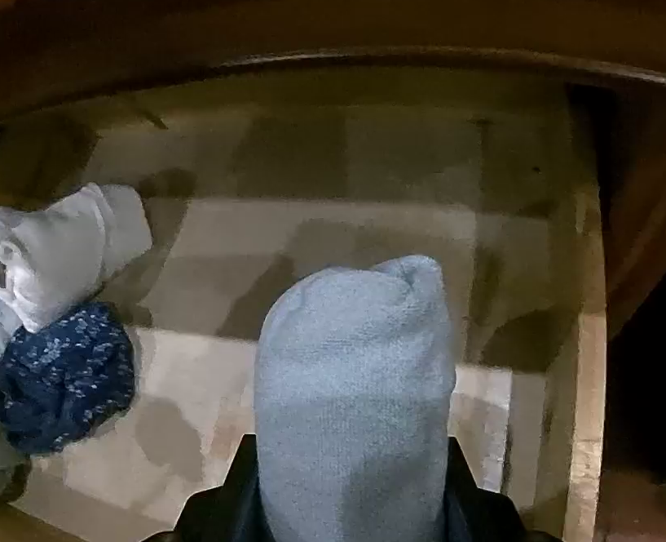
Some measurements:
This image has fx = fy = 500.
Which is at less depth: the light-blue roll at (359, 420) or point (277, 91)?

light-blue roll at (359, 420)

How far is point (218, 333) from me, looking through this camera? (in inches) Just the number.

10.3

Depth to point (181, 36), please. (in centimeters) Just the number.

12.8

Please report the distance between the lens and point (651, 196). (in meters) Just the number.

0.147

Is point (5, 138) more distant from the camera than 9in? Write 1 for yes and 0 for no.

1

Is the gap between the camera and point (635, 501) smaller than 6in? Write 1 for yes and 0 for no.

0

